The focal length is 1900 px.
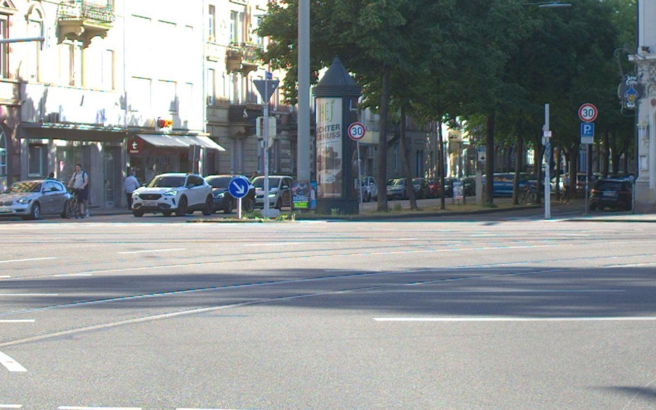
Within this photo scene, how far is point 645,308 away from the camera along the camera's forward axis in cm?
1856

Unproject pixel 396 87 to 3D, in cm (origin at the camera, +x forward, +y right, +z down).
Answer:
(7571, 272, -465)

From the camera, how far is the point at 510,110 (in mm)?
79728

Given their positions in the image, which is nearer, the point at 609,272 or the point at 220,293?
the point at 220,293

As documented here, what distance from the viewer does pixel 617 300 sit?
19.3 meters

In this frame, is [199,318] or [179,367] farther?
[199,318]

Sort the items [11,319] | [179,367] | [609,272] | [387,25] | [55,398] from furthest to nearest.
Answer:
[387,25]
[609,272]
[11,319]
[179,367]
[55,398]

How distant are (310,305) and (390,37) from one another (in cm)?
4959

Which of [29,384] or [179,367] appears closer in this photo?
[29,384]

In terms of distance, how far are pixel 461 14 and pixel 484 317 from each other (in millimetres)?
51954

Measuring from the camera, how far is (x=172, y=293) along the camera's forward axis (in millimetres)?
19816

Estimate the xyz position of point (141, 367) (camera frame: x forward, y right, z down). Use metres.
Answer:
(13.09, -1.28, 1.11)

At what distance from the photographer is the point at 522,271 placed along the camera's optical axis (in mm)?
23747

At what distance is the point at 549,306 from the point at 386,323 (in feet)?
8.32

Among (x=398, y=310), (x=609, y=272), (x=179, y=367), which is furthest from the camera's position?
(x=609, y=272)

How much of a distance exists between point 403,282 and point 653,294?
3032 mm

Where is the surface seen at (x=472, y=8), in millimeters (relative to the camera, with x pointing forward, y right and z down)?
(69239, 5279, -7120)

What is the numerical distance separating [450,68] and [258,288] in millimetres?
52592

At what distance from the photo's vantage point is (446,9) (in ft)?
225

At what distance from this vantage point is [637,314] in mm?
17987

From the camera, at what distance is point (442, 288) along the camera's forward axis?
20680 millimetres

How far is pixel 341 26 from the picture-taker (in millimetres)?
71146

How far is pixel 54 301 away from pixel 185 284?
2612 mm
